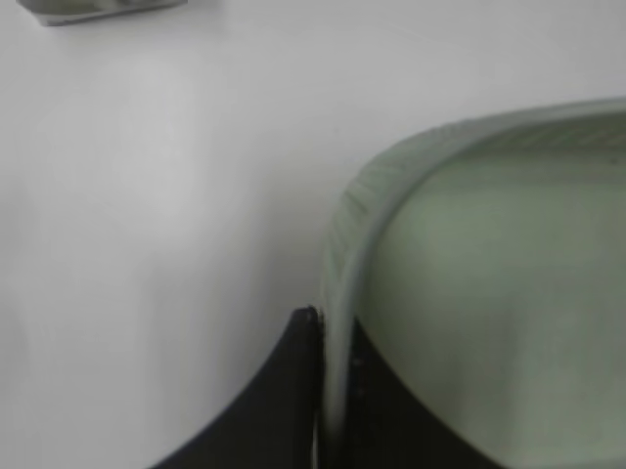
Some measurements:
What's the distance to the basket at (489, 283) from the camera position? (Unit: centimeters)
The basket at (489, 283) sits about 18.0 centimeters away.
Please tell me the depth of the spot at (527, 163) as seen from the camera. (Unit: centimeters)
That's 17.9 centimeters.
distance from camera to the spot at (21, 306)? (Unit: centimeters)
Roughly 20.6 centimeters.
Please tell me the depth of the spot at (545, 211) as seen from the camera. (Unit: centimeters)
Roughly 18.1 centimeters from the viewpoint.
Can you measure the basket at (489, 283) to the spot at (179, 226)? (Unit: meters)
I get 0.131 meters.
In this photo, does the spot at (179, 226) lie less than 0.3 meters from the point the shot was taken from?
yes
